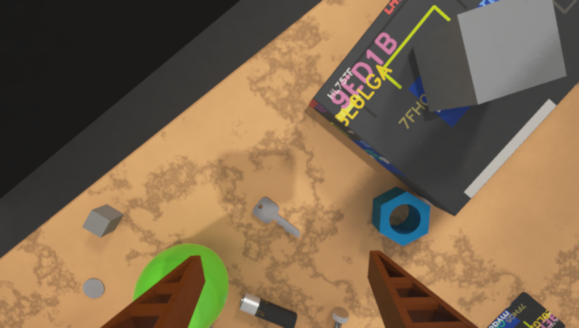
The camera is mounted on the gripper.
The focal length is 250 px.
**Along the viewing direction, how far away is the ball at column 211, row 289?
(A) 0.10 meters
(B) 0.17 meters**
(B)

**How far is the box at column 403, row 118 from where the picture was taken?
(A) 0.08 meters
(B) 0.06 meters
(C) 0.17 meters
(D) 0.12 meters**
(C)

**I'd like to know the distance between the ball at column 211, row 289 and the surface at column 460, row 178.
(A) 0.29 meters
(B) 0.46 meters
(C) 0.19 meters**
(C)

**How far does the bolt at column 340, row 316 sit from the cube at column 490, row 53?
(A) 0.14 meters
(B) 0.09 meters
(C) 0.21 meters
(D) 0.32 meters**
(C)

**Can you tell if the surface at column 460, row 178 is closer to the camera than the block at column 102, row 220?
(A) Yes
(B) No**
(A)

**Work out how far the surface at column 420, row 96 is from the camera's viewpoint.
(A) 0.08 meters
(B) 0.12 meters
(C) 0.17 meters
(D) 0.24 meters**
(C)

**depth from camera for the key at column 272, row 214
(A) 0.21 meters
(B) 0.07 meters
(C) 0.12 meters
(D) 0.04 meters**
(A)

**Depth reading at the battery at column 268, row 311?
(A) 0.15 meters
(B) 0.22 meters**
(B)

